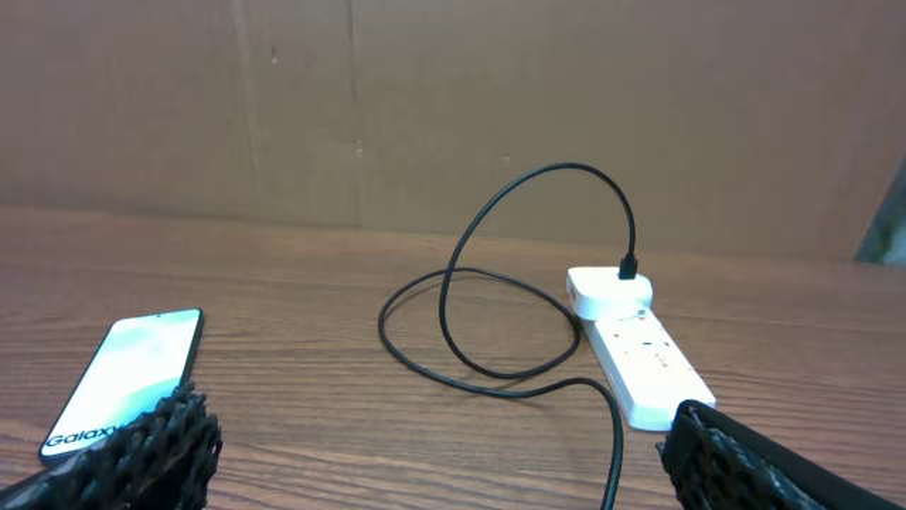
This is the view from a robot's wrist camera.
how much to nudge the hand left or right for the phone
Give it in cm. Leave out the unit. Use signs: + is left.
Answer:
24.7
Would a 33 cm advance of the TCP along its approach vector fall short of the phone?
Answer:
no
